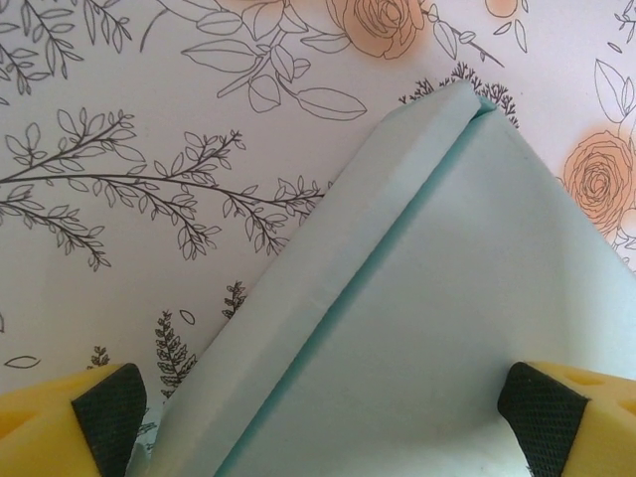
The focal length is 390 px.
the point at (90,78) distance from viewpoint ... 8.9 centimeters
depth of the point at (204,21) ... 9.5 centimeters
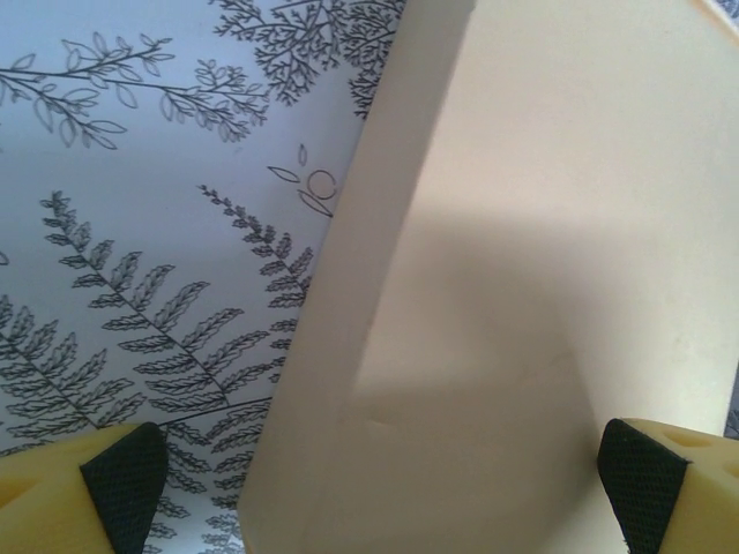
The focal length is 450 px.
the point at (666,233) distance from viewpoint ... 10.6 centimeters
depth of the point at (557,457) ... 9.5 centimeters
